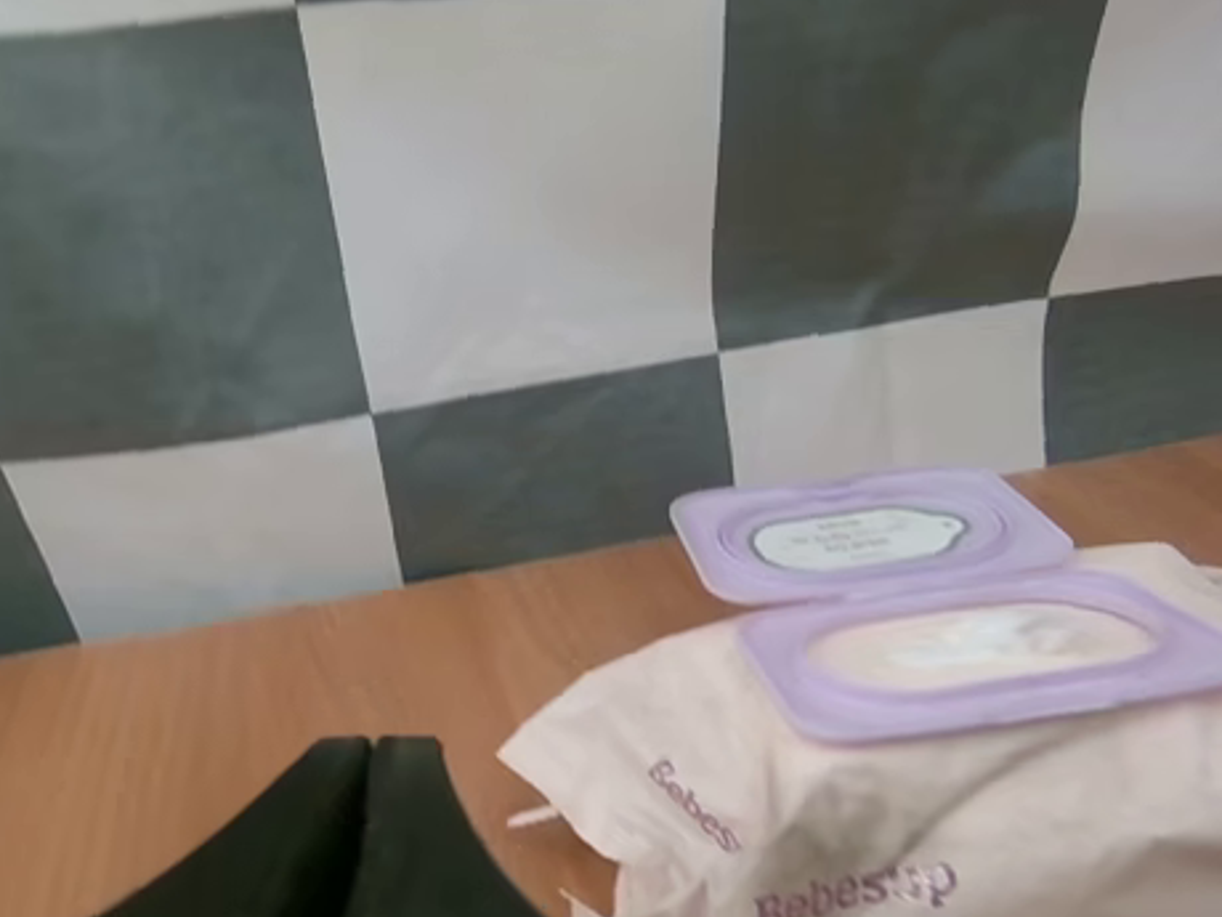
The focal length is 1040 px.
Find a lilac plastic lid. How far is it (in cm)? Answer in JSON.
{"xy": [1188, 660], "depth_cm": 23.4}
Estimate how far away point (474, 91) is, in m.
0.39
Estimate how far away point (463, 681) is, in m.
0.40
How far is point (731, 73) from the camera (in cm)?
38.9
